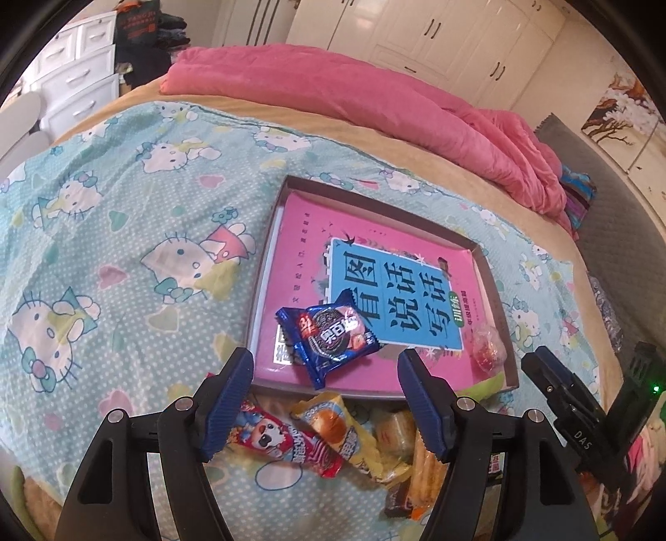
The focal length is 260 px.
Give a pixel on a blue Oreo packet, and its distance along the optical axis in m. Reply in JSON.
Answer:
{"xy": [329, 337], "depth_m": 0.192}

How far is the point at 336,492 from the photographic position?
15.3 centimetres

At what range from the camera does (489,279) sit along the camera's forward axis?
12.50 inches

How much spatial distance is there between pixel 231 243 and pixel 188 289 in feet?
0.199

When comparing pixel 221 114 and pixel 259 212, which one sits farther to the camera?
pixel 221 114

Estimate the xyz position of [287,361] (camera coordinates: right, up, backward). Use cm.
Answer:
(-3.2, -6.0, -19.5)

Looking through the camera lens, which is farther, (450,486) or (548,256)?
(548,256)

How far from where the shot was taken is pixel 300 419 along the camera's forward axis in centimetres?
17.2

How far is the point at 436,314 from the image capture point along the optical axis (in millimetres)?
276

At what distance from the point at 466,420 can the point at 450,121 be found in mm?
773

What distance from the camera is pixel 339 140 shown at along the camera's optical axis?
0.417 metres

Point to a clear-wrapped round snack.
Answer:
[488, 350]

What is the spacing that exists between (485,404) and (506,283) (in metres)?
0.222

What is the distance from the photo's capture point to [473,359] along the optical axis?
0.852 feet

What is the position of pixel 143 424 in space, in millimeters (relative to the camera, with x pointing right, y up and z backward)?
(-64, -48, -62)

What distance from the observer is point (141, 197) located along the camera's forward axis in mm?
221

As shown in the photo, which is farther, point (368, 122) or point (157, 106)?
point (368, 122)

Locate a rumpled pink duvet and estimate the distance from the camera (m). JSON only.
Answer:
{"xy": [375, 96], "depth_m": 0.484}

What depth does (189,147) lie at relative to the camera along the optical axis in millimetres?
288

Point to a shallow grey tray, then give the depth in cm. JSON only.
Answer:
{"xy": [497, 310], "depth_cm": 29.4}

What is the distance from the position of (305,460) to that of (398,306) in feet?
0.573
